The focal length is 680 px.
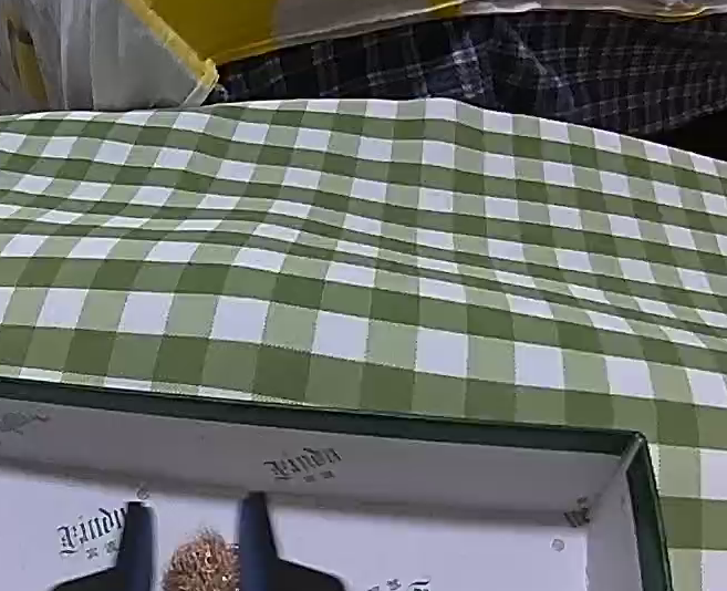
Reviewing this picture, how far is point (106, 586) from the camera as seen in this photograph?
83 millimetres

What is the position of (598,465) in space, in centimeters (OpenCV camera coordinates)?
(5.5, 3.7, 14.6)

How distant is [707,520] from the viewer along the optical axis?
0.533ft

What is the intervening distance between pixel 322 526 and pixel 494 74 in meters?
0.371

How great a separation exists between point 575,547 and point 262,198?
17.7cm

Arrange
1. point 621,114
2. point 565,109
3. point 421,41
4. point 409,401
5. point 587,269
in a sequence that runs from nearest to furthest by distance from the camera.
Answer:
point 409,401, point 587,269, point 421,41, point 565,109, point 621,114

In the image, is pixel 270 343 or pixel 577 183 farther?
pixel 577 183

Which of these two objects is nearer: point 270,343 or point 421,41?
point 270,343

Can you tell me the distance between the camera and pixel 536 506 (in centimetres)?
15.7

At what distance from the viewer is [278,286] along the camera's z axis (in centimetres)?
19.6

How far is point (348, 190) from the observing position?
0.281 m

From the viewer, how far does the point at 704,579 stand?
0.152 metres

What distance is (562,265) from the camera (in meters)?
0.258

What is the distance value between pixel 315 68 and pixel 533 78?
0.187 meters

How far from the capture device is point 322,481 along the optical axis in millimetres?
155

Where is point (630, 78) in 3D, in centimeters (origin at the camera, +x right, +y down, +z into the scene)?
(26.3, -20.5, 58.9)

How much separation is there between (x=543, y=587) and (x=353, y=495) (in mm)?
52

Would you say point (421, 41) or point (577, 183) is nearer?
point (577, 183)

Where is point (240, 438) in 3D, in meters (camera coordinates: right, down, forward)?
(-0.027, 0.032, 0.146)

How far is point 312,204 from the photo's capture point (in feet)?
0.880

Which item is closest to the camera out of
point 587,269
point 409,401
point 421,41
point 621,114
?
point 409,401

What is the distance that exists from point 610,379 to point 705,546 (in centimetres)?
5.5

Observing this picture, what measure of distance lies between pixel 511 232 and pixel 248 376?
140mm
